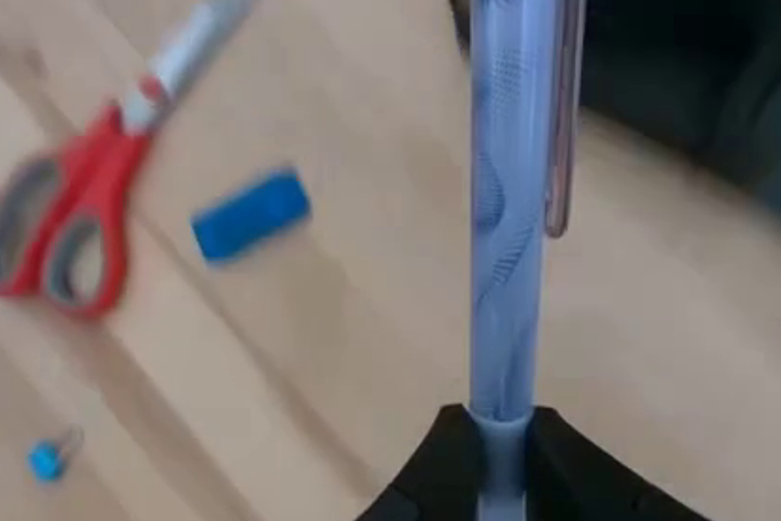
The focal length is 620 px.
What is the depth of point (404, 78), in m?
0.253
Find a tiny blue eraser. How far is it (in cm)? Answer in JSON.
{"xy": [266, 208], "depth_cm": 25.7}
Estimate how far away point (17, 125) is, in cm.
28.7
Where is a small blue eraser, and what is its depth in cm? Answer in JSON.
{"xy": [44, 455], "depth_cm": 26.6}
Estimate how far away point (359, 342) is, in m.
0.249
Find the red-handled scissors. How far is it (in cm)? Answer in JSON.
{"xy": [61, 210], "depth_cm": 26.8}
